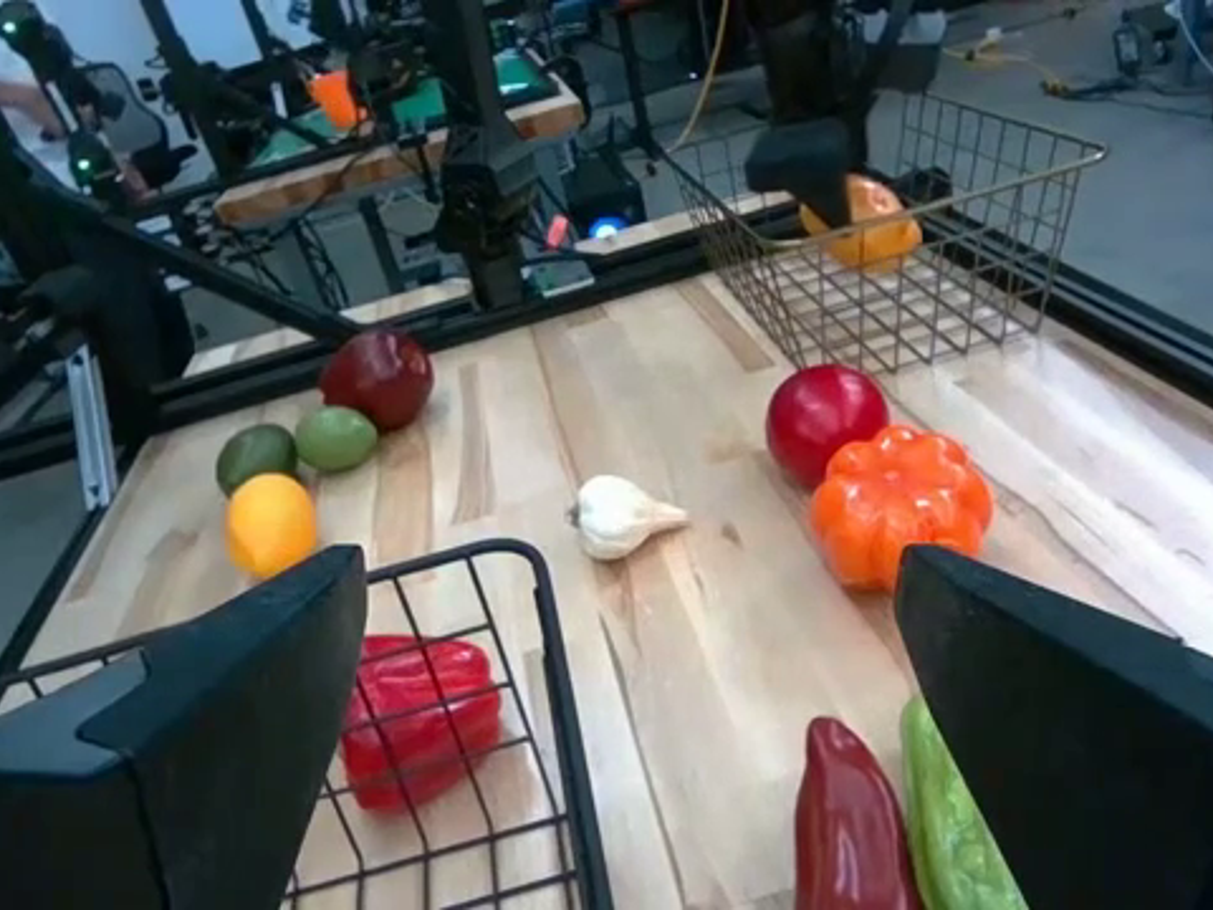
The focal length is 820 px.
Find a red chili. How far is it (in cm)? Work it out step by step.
Position in the image: (873, 860)
Edges: (796, 816), (897, 812)
Span in the image = sqrt((897 - 796)**2 + (816 - 812)**2) = 101 px
Real span ~ 3.4 cm
Distance from the camera = focal length * real span / span in the image = 820 * 3.4 / 101 = 27.6 cm
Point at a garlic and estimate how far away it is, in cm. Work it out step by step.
Position in the image: (615, 516)
Edges: (605, 476), (640, 543)
Span in the image = sqrt((640 - 605)**2 + (543 - 476)**2) = 76 px
Real span ~ 4.2 cm
Distance from the camera = focal length * real span / span in the image = 820 * 4.2 / 76 = 45.3 cm
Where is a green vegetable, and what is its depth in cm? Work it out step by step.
Position in the image: (334, 430)
Edges: (296, 439), (377, 439)
Span in the image = 377 - 296 = 81 px
Real span ~ 5.8 cm
Distance from the camera = focal length * real span / span in the image = 820 * 5.8 / 81 = 58.7 cm
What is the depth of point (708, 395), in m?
0.586
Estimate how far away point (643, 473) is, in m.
0.525
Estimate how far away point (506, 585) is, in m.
0.467
